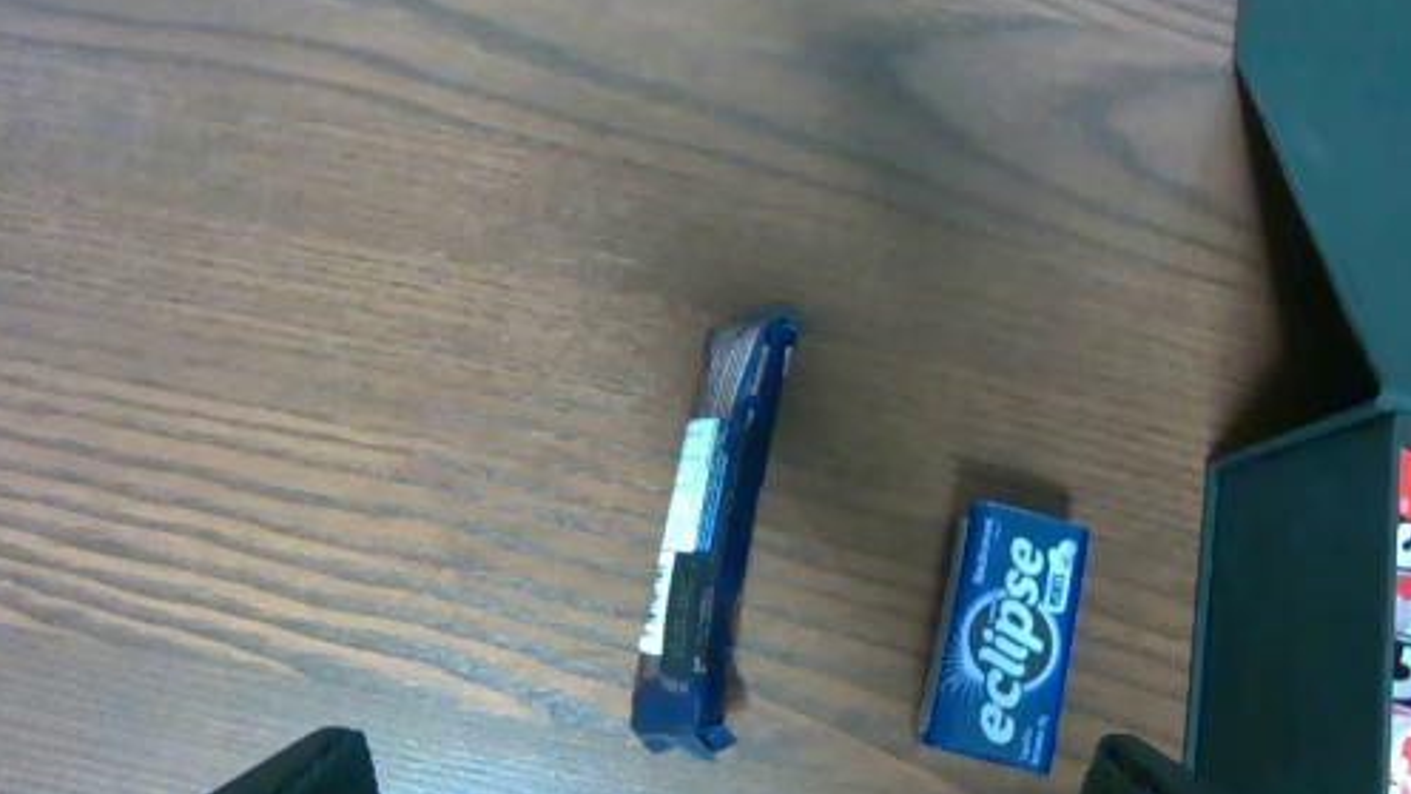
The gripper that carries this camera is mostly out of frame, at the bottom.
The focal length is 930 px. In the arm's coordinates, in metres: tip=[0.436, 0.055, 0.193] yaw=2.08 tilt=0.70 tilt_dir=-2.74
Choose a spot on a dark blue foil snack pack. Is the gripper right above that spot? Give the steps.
Dark blue foil snack pack: at (687, 641)
Spot straight below the gripper: (661, 714)
Offset right in the image ≈ 0.007 m
Offset up in the image ≈ 0.020 m
Image right, in the arm's axes = (cos(yaw), sin(yaw)) = (cos(2.08), sin(2.08)) = (-0.487, 0.873)
Image up, in the arm's axes = (-sin(yaw), cos(yaw)) = (-0.873, -0.487)
Move = offset right × image right + offset up × image up = 0.007 × (-0.487, 0.873) + 0.020 × (-0.873, -0.487) = (-0.021, -0.004) m
Target = tip + move = (0.436, 0.055) + (-0.021, -0.004) = (0.415, 0.051) m
Length of the move = √((-0.021)² + (-0.004)²) = 0.021 m
Lined up (within 0.02 m)? 0.021 ≥ 0.02, so no
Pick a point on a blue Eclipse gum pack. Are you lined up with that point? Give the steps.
Blue Eclipse gum pack: at (994, 692)
Spot straight below the gripper: (661, 714)
Offset right in the image ≈ 0.099 m
Offset up in the image ≈ 0.007 m
Image right, in the arm's axes = (cos(yaw), sin(yaw)) = (cos(2.08), sin(2.08)) = (-0.487, 0.873)
Image up, in the arm's axes = (-sin(yaw), cos(yaw)) = (-0.873, -0.487)
Move = offset right × image right + offset up × image up = 0.099 × (-0.487, 0.873) + 0.007 × (-0.873, -0.487) = (-0.054, 0.083) m
Target = tip + move = (0.436, 0.055) + (-0.054, 0.083) = (0.382, 0.138) m
Length of the move = √((-0.054)² + 0.083²) = 0.099 m
Lined up (within 0.02 m)? 0.099 ≥ 0.02, so no
